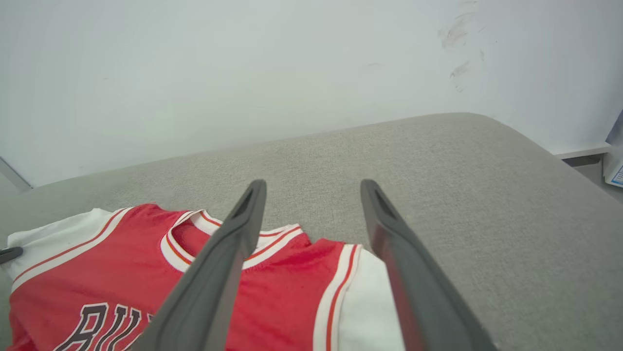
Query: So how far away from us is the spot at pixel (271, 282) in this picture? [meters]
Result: 0.219
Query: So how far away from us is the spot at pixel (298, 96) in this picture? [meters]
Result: 0.598
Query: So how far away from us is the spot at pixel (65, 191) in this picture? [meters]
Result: 0.453
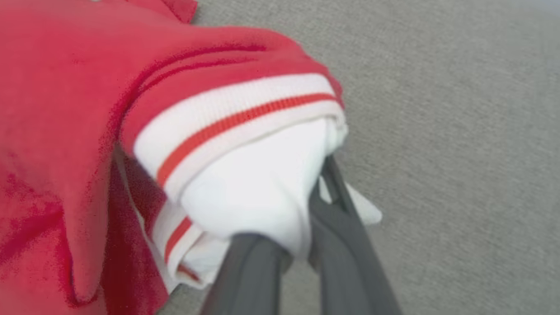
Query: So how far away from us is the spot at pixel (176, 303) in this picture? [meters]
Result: 0.208
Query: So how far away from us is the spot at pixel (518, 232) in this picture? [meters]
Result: 0.232
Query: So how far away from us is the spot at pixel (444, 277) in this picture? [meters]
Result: 0.220
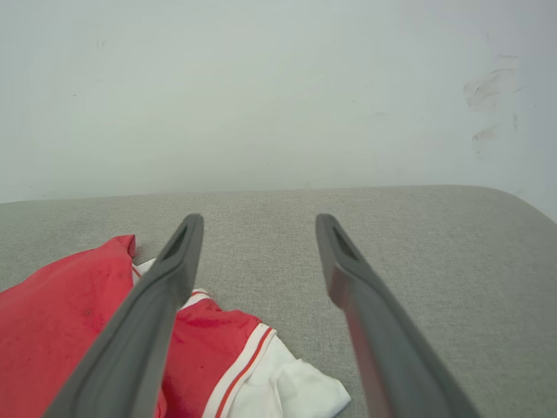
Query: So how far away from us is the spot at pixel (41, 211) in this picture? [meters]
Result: 0.473
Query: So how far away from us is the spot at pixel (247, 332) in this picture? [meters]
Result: 0.245
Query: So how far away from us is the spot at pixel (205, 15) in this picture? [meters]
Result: 0.490
